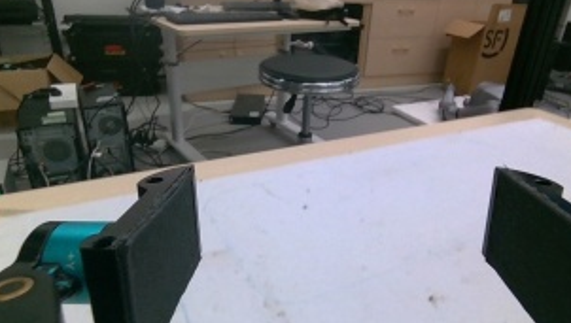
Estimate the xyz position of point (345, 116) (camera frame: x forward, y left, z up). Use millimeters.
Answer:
(2564, -375, 283)

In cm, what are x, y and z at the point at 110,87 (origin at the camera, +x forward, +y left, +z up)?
(180.4, 75.1, 31.7)

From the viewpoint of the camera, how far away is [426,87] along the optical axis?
3231 millimetres

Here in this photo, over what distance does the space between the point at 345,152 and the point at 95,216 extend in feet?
1.094

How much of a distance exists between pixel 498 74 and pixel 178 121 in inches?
93.61

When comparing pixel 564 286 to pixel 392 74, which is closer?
pixel 564 286

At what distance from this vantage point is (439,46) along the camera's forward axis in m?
3.216

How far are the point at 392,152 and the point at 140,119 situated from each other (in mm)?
2088

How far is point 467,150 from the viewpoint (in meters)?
0.563

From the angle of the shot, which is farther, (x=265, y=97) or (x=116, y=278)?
(x=265, y=97)

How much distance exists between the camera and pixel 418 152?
54.8 cm

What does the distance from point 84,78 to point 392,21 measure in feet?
6.994

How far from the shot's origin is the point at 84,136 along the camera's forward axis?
151.6 cm

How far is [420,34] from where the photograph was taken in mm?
3115

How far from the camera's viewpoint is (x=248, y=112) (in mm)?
2414

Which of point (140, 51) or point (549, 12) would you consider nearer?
point (549, 12)

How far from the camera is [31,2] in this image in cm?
250.7

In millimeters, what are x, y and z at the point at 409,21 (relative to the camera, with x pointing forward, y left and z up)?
(3037, -924, 1041)

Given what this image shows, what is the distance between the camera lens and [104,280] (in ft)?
0.222

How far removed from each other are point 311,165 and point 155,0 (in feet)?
4.754

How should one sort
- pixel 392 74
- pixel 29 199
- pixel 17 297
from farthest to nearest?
1. pixel 392 74
2. pixel 29 199
3. pixel 17 297

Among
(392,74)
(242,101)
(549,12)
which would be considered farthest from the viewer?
(392,74)

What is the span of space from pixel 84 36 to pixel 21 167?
1223 mm
